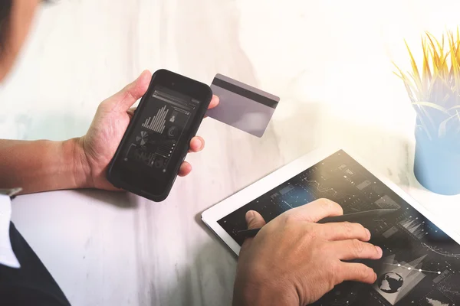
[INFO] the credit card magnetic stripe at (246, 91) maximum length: 0.078 meters.
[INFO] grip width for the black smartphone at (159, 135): 0.065 meters.
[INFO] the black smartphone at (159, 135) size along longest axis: 0.131 meters.
